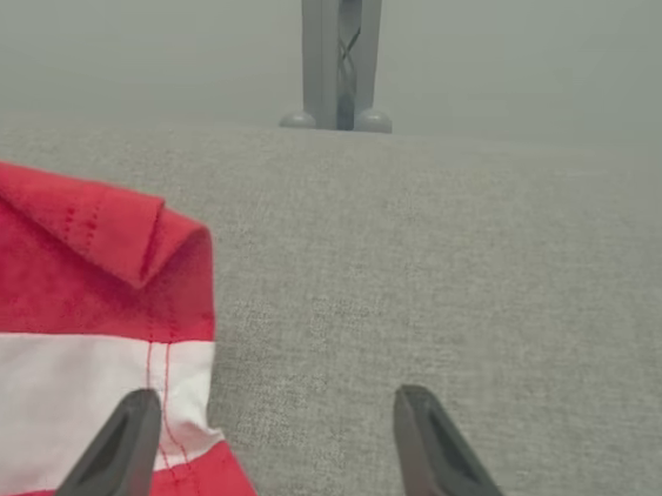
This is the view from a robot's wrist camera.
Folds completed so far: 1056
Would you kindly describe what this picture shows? A red and white cloth lies folded on a grey surface between two dark gripper fingers, with a grey metal post standing at the back.
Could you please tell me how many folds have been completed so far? 1056 folds
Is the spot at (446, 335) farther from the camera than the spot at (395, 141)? No.
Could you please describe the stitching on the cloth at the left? Lines of red stitching run near the edge of the cloth and stand out against its white band.
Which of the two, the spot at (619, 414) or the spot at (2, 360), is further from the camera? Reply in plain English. The spot at (619, 414), by depth.
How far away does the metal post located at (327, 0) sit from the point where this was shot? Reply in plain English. It's roughly 57.0 centimeters from the lens.
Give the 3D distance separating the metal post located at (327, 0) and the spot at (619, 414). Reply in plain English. Just about 49.0 centimeters.
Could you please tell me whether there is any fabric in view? Yes, there is.
